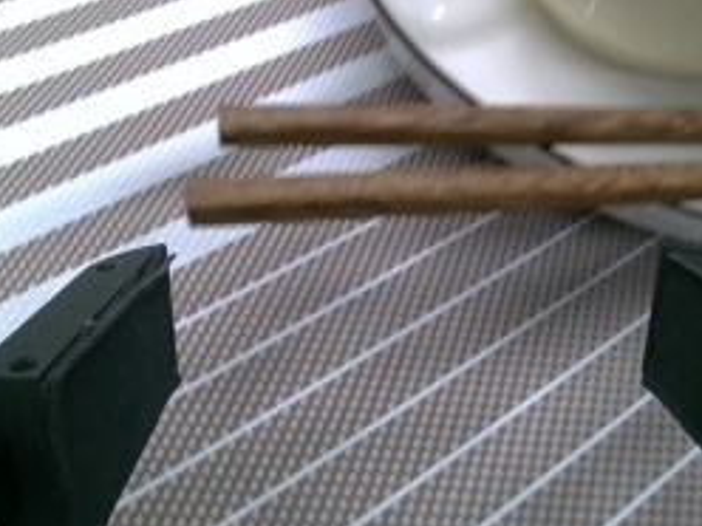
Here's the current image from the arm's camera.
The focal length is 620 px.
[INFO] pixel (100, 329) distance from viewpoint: 7.4 centimeters
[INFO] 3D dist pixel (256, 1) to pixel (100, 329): 13.3 centimeters
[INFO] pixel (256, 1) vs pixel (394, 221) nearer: Pixel (394, 221)
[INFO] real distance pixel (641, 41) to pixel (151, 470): 14.1 centimeters
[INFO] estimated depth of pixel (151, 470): 11.4 centimeters
